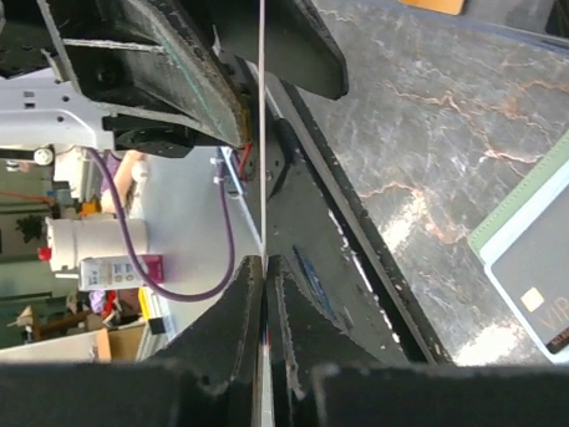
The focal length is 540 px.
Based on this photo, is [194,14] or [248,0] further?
[194,14]

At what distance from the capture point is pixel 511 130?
29.1cm

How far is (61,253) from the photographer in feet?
2.869

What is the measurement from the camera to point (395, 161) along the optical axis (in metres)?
0.376

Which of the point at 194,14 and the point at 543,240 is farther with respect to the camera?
the point at 543,240

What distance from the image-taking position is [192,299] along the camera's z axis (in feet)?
2.069

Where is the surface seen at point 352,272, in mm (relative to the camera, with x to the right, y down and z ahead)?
(53, 46, 425)

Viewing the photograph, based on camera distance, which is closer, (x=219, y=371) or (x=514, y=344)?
(x=219, y=371)

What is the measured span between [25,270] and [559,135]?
595.8cm

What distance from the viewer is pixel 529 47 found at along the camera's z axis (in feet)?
0.911

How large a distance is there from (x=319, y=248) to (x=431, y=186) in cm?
14.0

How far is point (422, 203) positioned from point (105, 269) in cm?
61.1

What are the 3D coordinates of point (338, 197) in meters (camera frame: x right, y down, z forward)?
(0.043, -0.013, 0.441)

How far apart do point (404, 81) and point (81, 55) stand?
9.36 inches

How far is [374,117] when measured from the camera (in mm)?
393

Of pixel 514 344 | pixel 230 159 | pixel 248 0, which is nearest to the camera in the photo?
pixel 248 0

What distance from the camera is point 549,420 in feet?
0.106

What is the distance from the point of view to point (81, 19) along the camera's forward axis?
17.6 cm

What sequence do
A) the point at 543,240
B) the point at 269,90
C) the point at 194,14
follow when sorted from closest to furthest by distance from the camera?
the point at 194,14, the point at 543,240, the point at 269,90

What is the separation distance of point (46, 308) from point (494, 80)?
19.128ft

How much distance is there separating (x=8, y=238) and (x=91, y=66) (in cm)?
541.5

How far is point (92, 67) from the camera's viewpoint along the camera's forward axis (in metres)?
0.184

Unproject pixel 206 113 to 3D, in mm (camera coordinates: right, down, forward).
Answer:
(-23, -29, 154)
